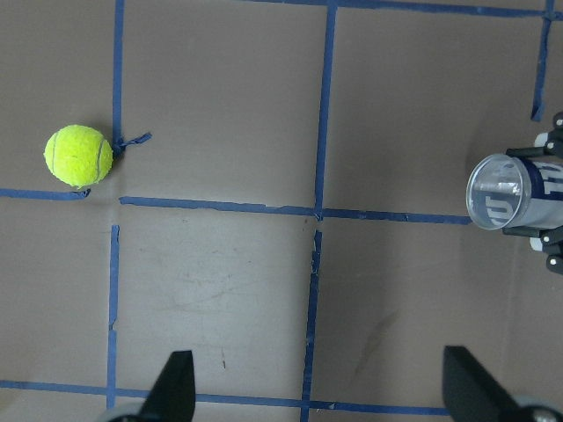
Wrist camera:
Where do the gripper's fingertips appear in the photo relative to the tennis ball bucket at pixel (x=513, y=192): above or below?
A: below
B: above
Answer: A
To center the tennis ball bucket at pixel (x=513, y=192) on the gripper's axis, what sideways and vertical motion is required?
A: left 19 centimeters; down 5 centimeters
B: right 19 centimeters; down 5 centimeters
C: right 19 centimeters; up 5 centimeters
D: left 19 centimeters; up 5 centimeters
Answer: C
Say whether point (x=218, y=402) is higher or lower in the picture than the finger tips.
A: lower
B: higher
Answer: A
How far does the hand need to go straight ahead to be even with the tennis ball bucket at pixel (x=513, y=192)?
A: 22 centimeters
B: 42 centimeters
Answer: A
